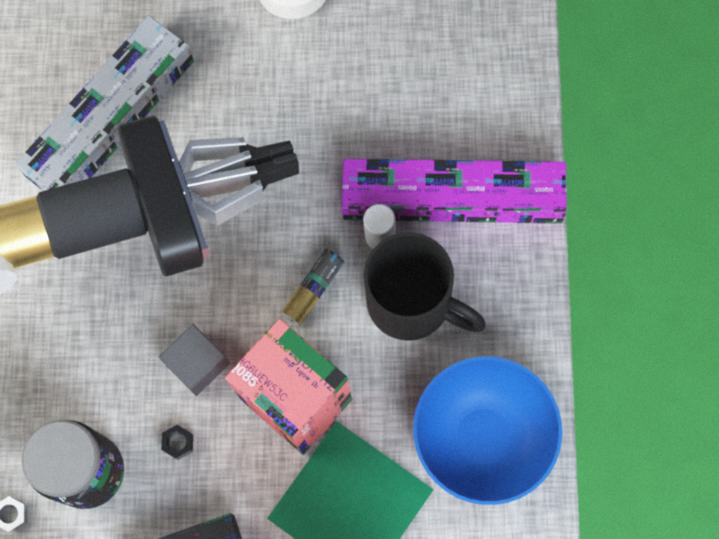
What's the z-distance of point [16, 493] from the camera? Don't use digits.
One hundred eighteen centimetres
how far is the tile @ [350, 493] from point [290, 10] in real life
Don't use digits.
Forty-five centimetres
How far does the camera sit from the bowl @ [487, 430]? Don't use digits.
One hundred eighteen centimetres
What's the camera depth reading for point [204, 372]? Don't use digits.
One hundred seventeen centimetres
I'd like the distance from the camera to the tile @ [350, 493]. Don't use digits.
One hundred seventeen centimetres
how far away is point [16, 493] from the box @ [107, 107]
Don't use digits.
Thirty-five centimetres
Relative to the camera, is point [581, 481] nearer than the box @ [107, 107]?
No
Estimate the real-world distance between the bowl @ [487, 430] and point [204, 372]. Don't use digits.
Twenty-five centimetres
